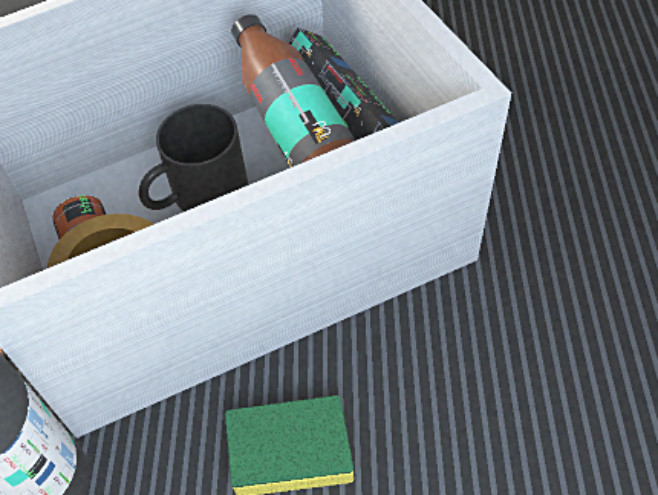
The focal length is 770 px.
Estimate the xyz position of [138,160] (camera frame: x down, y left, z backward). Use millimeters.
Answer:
(-97, 211, -829)

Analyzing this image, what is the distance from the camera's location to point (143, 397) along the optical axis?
2.157 feet

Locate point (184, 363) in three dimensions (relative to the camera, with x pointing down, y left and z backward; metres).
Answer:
(0.099, 0.122, -0.645)

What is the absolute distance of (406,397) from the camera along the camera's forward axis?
2.208 ft

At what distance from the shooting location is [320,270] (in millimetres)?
630

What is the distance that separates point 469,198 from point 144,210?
338 millimetres

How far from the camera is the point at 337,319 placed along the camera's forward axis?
71.0 cm

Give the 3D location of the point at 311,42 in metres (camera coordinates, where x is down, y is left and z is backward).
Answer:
(-0.195, 0.016, -0.723)

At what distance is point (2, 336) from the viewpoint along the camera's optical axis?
1.652ft

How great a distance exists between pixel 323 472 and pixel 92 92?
42.3 centimetres

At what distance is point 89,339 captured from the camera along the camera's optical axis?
0.554 metres

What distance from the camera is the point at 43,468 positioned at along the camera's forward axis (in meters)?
0.550

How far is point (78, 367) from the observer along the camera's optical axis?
1.887 ft

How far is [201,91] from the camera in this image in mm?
808
